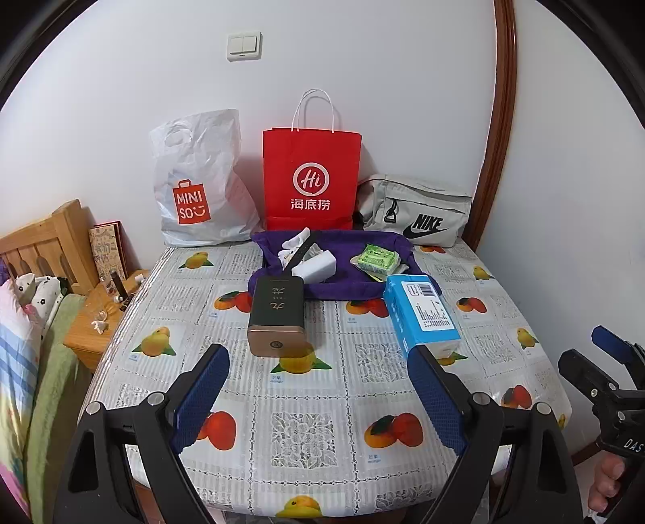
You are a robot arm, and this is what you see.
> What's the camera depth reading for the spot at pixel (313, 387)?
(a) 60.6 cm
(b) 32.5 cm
b
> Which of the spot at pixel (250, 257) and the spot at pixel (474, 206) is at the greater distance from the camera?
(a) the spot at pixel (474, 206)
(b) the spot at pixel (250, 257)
a
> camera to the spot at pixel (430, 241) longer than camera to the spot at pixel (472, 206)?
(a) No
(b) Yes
a
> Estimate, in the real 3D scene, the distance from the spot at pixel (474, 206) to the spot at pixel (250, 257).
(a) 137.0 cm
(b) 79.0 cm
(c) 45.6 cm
b
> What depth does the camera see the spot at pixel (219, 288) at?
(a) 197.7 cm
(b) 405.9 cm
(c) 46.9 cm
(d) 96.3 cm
c
